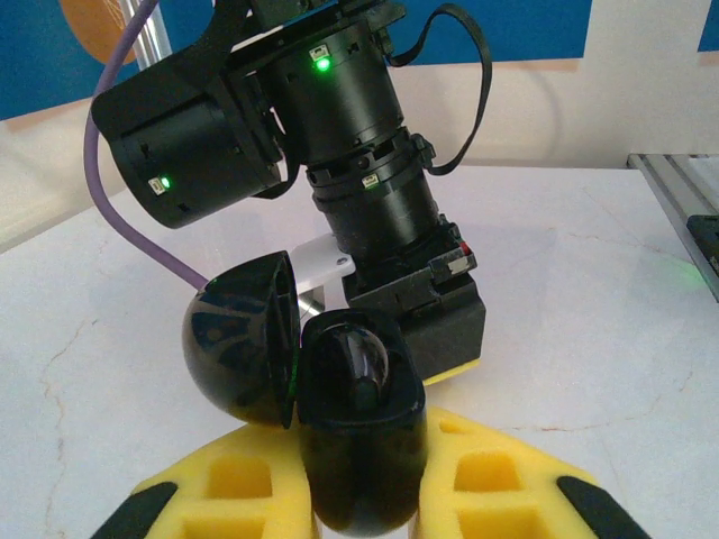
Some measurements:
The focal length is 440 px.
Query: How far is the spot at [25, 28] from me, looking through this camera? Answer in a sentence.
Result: The distance from the camera to the spot at [25, 28] is 548 mm.
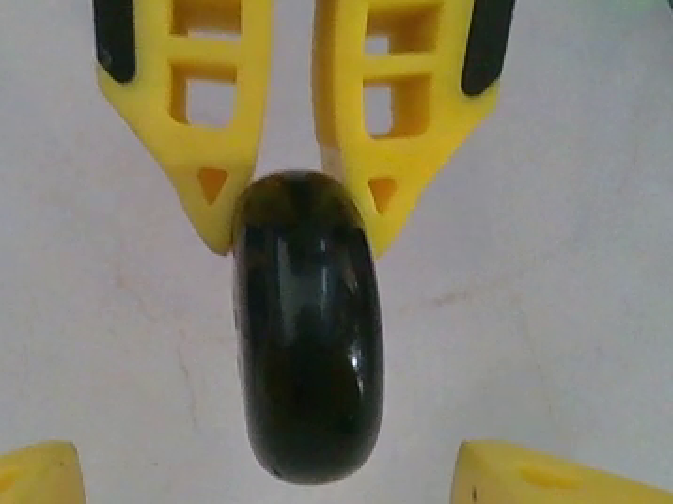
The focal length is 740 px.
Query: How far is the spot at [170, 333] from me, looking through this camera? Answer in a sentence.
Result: The distance from the camera to the spot at [170, 333] is 314 mm.
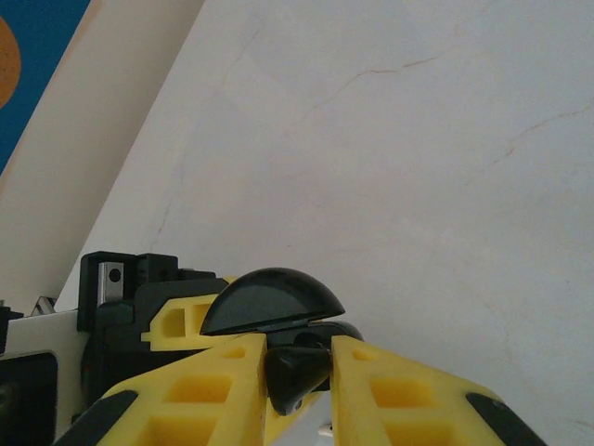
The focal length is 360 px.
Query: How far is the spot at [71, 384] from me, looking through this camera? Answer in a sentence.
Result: The distance from the camera to the spot at [71, 384] is 146 mm.
